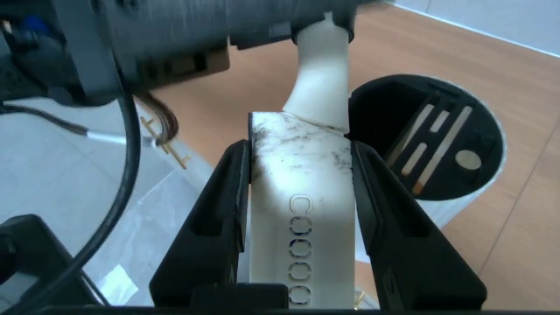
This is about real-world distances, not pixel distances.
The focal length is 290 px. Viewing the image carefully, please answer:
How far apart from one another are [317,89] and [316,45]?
0.02 metres

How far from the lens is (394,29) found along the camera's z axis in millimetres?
693

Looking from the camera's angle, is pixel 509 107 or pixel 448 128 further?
pixel 509 107

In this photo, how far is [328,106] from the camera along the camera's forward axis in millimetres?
134

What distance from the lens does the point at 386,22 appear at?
71.3cm

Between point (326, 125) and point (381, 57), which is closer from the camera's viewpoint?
point (326, 125)

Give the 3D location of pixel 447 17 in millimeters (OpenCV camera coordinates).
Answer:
(397, -329, 660)

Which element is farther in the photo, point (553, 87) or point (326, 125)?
point (553, 87)

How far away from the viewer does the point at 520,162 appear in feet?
1.49

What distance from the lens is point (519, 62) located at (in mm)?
576

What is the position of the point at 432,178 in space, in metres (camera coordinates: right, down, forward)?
(0.130, 0.018, 0.238)

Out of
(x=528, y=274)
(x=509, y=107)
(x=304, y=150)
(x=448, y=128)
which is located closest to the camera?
(x=304, y=150)

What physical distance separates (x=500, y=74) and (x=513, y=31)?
11.7cm

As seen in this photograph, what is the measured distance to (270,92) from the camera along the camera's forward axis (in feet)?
1.99

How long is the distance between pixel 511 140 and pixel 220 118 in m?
0.52

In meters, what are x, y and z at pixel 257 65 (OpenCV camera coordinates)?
(-0.048, -0.215, 0.664)

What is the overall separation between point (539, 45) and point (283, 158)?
741mm

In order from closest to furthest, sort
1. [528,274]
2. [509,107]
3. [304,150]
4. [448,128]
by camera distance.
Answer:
[304,150], [448,128], [528,274], [509,107]

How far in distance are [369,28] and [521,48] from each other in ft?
1.06

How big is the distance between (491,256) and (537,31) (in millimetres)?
490

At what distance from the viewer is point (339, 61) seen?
138 mm

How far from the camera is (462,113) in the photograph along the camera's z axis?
0.883 feet

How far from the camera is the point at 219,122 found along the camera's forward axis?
572 mm
